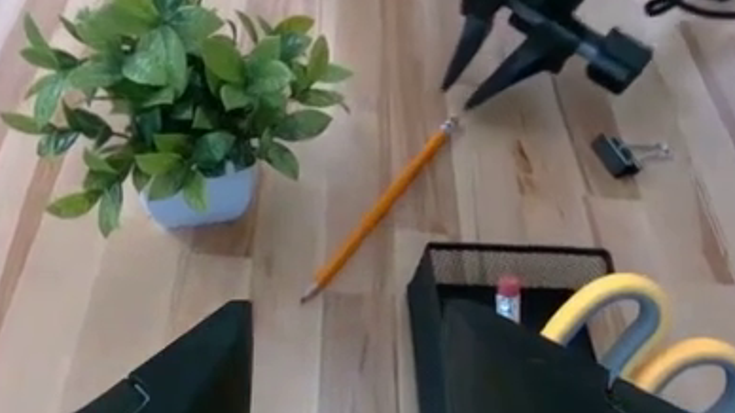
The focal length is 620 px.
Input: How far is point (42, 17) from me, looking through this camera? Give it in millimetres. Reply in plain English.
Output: The distance between the lens and point (42, 17) is 471 mm.
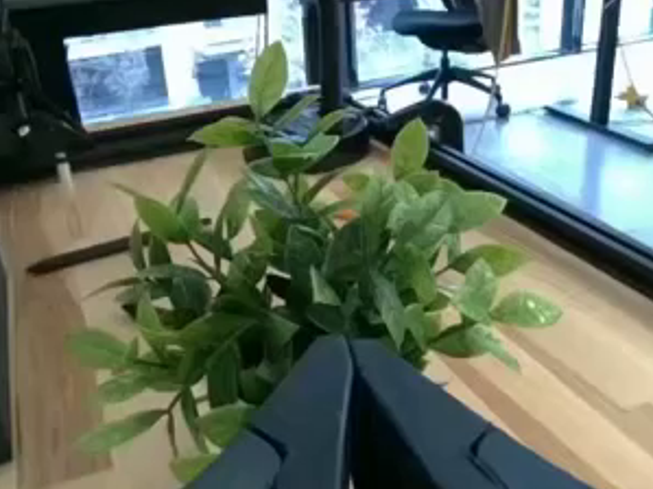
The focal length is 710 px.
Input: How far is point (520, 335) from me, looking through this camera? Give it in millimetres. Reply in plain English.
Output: The distance between the lens and point (520, 335) is 408 mm.
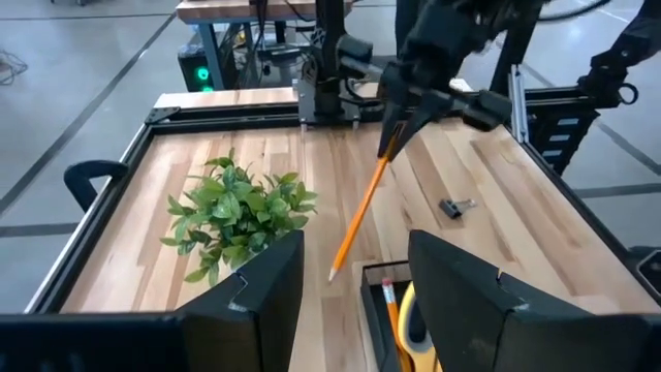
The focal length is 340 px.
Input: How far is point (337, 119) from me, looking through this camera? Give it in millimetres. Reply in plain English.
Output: The distance between the lens and point (337, 119) is 685 mm.
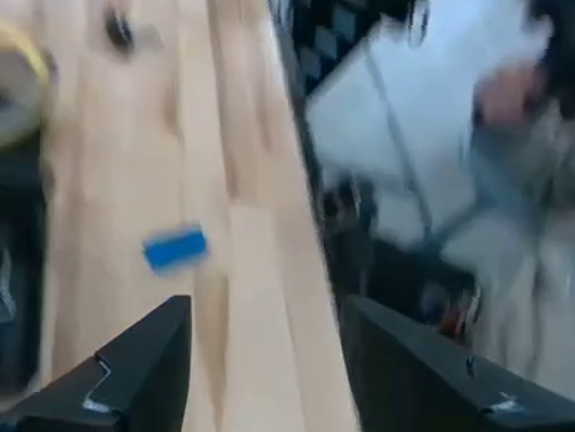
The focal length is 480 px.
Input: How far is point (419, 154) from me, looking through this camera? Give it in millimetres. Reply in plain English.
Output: The distance between the lens and point (419, 154) is 2631 mm.
